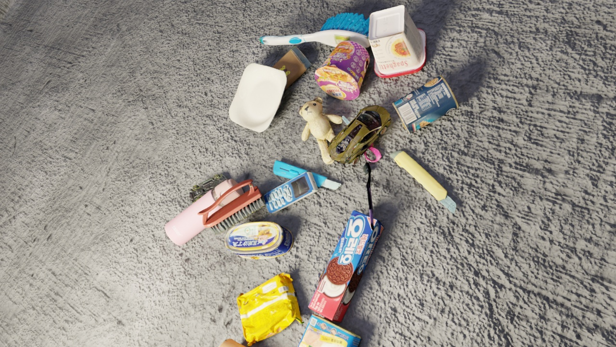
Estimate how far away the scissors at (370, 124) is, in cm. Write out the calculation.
Opposite edges: (371, 110), (344, 149)
Actual size across the view ~ 10.2 cm
Apparent size = sqrt((371 - 344)**2 + (149 - 110)**2) = 47 px
Focal length ~ 440 px
Distance from the camera = focal length * actual size / apparent size = 440 * 10.2 / 47 = 95.5 cm
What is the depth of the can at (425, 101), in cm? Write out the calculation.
Opposite edges: (400, 118), (451, 88)
Actual size across the view ~ 12.0 cm
Apparent size = sqrt((451 - 400)**2 + (118 - 88)**2) = 59 px
Distance from the camera = focal length * actual size / apparent size = 440 * 12.0 / 59 = 89.5 cm
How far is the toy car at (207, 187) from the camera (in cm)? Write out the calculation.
Opposite edges: (189, 197), (222, 173)
Actual size across the view ~ 10.0 cm
Apparent size = sqrt((222 - 189)**2 + (197 - 173)**2) = 41 px
Distance from the camera = focal length * actual size / apparent size = 440 * 10.0 / 41 = 107.3 cm
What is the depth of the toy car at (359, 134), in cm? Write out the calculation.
Opposite edges: (385, 108), (333, 160)
Actual size across the view ~ 15.2 cm
Apparent size = sqrt((385 - 333)**2 + (160 - 108)**2) = 74 px
Distance from the camera = focal length * actual size / apparent size = 440 * 15.2 / 74 = 90.4 cm
